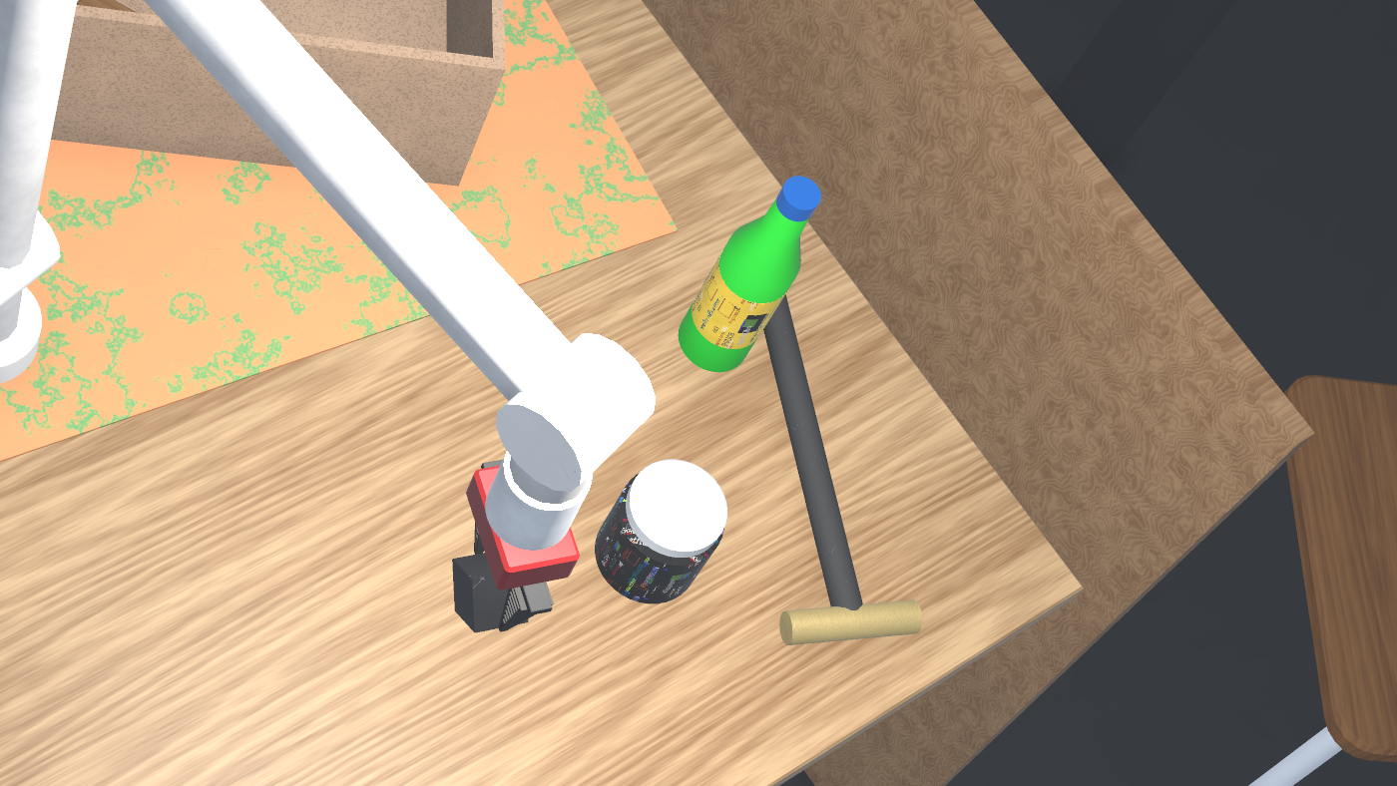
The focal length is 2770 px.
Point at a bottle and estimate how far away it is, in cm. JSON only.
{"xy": [748, 281], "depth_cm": 213.8}
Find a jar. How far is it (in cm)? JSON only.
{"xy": [661, 532], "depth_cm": 206.0}
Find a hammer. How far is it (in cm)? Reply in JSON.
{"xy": [824, 515], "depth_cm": 219.4}
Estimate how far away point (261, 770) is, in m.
1.988
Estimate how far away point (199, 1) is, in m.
1.561
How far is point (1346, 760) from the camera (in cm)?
335.4
